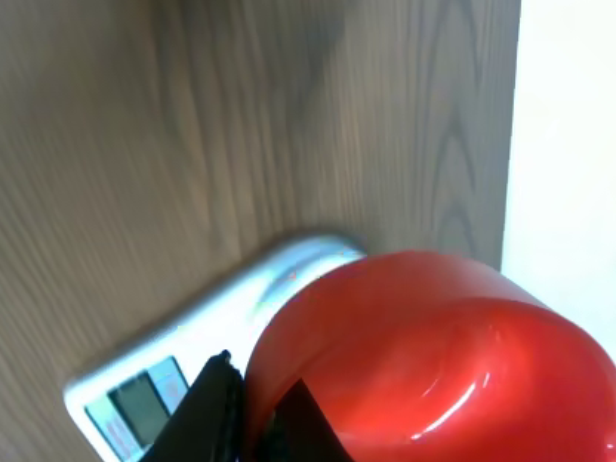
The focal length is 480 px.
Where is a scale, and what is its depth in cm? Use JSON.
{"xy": [122, 399], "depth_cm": 26.9}
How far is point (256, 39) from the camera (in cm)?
26.3
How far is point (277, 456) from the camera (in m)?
0.064
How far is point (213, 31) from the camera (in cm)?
24.6
